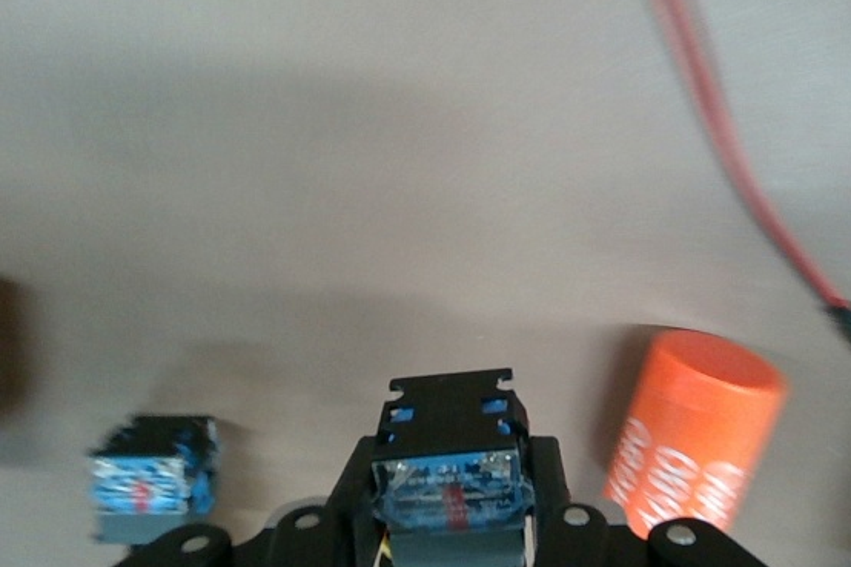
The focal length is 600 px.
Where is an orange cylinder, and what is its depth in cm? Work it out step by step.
Location: (708, 400)
Edge pixels: (626, 418), (755, 463)
Size in the image = √((755 - 626)² + (463 - 418)²) = 137 px
Actual size ≈ 4.7 cm
Distance from the camera = focal length · actual size / size in the image = 600 · 4.7 / 137 = 20.6 cm
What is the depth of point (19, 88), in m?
0.203
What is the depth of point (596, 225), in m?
0.223
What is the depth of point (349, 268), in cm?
22.5
